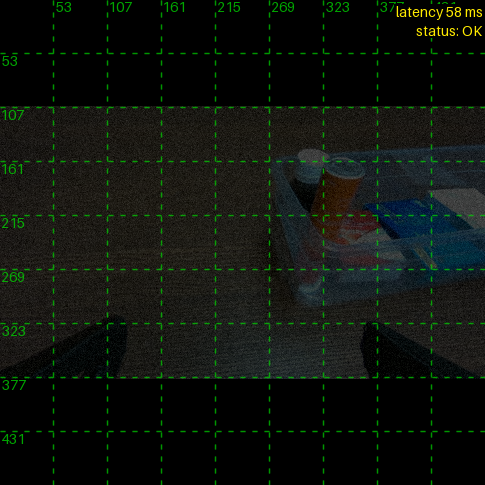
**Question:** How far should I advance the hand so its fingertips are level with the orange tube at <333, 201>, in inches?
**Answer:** Estimated 4.0 inches.

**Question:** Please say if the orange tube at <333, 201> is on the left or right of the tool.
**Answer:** That's right.

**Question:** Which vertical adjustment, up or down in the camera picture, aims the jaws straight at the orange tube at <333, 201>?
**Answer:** Up.

